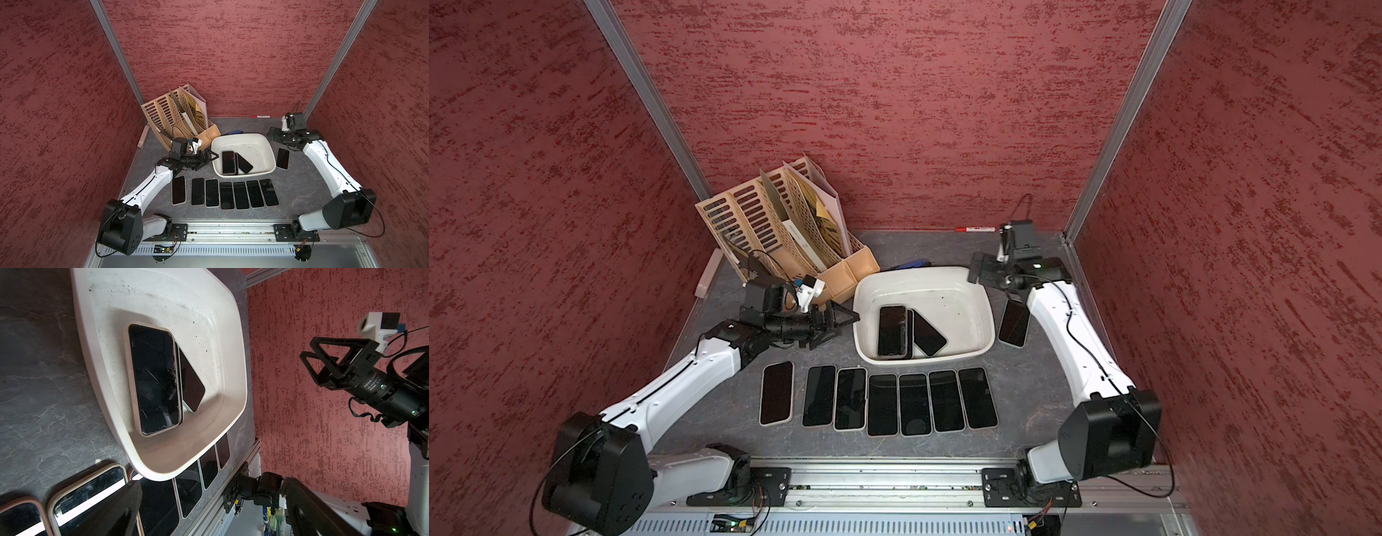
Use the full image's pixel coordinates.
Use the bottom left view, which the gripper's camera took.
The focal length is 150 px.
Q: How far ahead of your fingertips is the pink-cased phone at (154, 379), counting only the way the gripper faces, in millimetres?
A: 159 mm or so.
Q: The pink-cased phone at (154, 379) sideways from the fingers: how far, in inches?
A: Roughly 3.5 in to the left.
